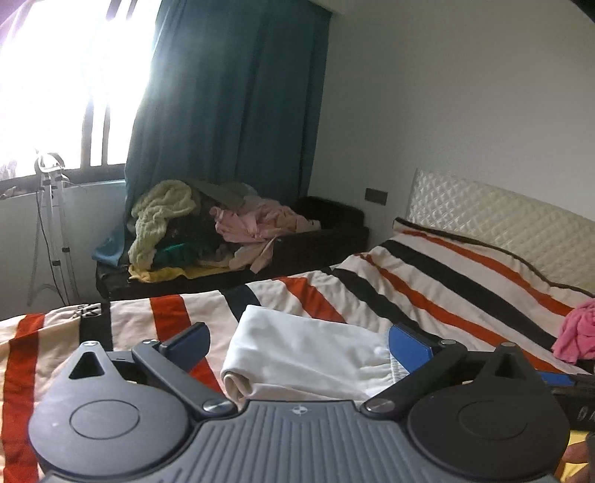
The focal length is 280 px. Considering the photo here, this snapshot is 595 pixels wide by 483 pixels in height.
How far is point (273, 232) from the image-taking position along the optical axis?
1500mm

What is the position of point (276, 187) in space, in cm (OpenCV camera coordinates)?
(-20.0, -55.2, 207.6)

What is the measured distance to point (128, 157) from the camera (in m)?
1.31

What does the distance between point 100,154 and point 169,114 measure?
0.54m

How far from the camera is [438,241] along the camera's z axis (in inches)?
46.85

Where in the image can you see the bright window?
(67, 86)

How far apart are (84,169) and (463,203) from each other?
2.21m

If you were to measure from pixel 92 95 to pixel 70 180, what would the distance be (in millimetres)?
570

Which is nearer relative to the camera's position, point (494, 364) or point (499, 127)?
point (494, 364)

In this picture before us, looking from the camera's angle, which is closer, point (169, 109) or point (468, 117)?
point (468, 117)

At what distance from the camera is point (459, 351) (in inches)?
3.42

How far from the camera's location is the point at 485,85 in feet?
3.30

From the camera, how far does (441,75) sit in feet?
3.92

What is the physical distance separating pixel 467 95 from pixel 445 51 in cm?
34.3

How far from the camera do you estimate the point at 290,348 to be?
0.55 meters

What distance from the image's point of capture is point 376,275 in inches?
39.81

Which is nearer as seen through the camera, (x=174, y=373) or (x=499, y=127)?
(x=174, y=373)

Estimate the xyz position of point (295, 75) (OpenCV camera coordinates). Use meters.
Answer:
(-0.054, -1.402, 1.790)
